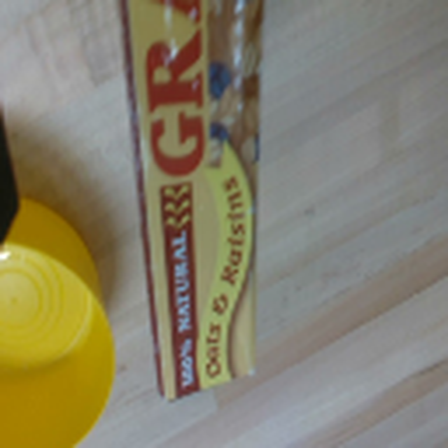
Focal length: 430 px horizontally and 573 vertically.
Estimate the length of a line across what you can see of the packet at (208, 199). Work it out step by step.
Actual size ≈ 3.3 cm
Edges: (141, 199), (253, 199)
Apparent size = 253 - 141 = 112 px
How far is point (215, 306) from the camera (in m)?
0.14
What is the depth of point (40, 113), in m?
0.23
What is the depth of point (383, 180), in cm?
30.0
